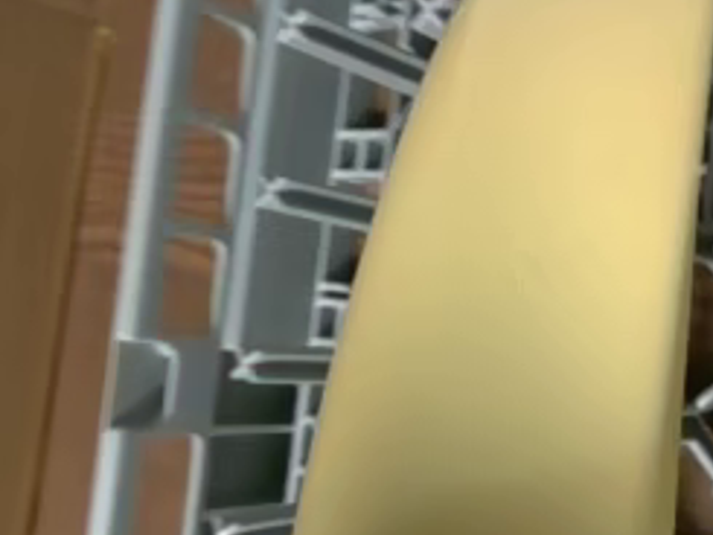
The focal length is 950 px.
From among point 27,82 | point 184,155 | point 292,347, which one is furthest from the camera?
point 27,82

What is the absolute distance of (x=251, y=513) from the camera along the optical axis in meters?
0.361

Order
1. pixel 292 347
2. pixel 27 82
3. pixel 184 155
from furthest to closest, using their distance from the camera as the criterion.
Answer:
pixel 27 82, pixel 292 347, pixel 184 155

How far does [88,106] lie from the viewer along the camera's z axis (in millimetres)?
528

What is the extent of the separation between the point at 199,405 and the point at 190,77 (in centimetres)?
11.8

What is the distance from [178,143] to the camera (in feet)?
1.085

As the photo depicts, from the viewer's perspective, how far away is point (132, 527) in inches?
12.88

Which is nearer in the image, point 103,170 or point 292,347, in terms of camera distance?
point 292,347

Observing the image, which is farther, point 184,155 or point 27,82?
point 27,82

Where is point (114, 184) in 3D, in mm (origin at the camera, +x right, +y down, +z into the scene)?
(-130, -45, 508)

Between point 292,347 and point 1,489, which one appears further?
point 1,489

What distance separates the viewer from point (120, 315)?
1.061 ft

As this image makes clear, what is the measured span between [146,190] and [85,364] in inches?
8.44

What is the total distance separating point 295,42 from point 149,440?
14.5cm

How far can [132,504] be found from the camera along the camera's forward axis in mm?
326

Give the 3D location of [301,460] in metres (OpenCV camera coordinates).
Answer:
(-0.022, 0.078, 0.381)

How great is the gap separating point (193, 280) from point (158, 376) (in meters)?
0.036

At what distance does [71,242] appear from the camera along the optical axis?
0.528 metres

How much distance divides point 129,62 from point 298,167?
0.629 ft

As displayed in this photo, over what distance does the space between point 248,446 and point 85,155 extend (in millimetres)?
237

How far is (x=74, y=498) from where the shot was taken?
502 millimetres

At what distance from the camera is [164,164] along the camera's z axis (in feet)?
1.070

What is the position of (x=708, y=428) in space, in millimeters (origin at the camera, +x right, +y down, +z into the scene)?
(106, 49, 284)
